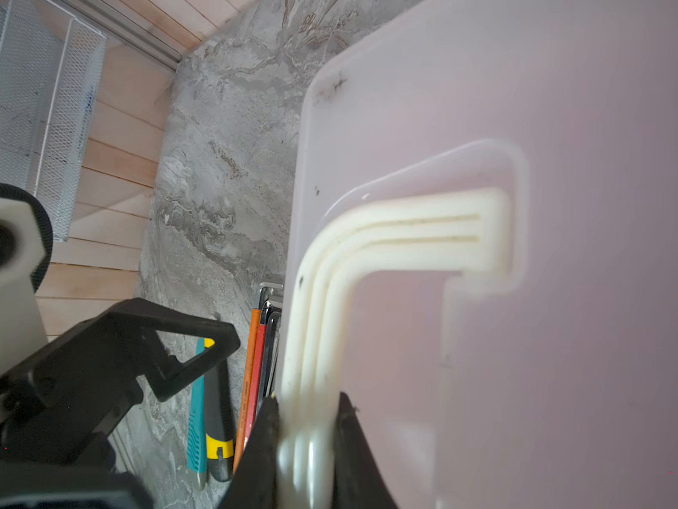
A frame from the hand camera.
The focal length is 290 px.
Prompt: Which is closest to the camera between the spot at pixel [173, 328] and the ribbed white handle located at [394, 228]?
Response: The ribbed white handle located at [394, 228]

Prompt: I wonder if the spot at pixel [54, 106] is further away from the camera than the spot at pixel [131, 145].
Response: No

Prompt: How far away does the spot at pixel [84, 426] sit from the point where this was shot, in millimeters?
Response: 135 millimetres

Prompt: What's the straight distance from the ribbed white handle located at [394, 228] over to the spot at pixel [89, 352], in millimeters?
Response: 174 millimetres

